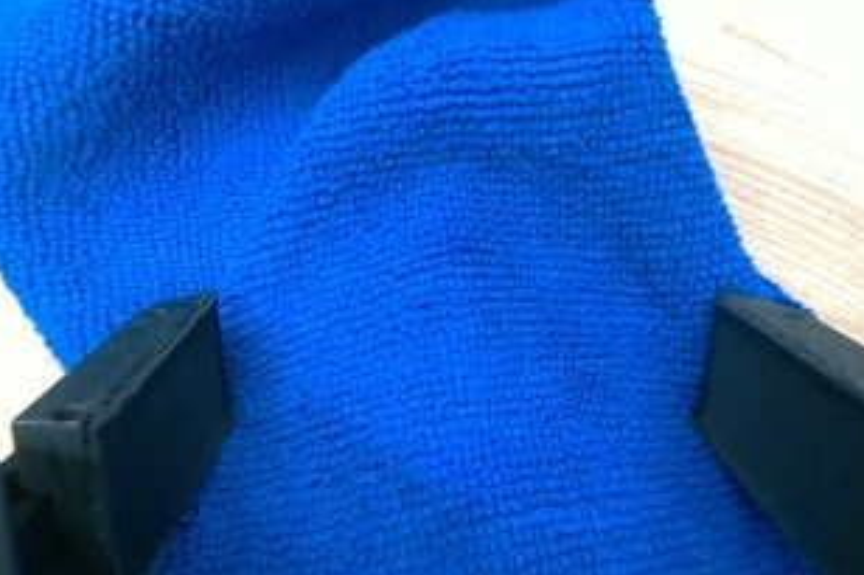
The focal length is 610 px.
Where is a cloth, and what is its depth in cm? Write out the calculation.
Position in the image: (450, 231)
Edges: (12, 286), (778, 286)
Apparent size = 778 - 12 = 766 px
Actual size ~ 11.3 cm
Depth = focal length * actual size / apparent size = 610 * 11.3 / 766 = 9.0 cm
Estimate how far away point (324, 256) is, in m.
0.090
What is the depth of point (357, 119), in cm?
8.7
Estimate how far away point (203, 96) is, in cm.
9.3
